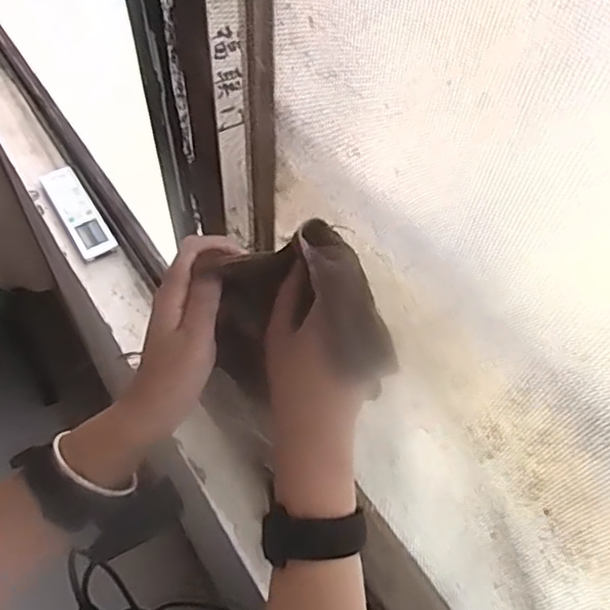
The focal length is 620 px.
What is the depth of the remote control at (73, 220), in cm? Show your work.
Edges: (52, 171), (103, 255)
Real size parallel to the image plane ≈ 14.2 cm
Apparent size = √((103 − 52)² + (255 − 171)²) = 98 px
Distance from the camera = focal length × real size ÷ apparent size = 620 × 14.2 ÷ 98 = 89.8 cm
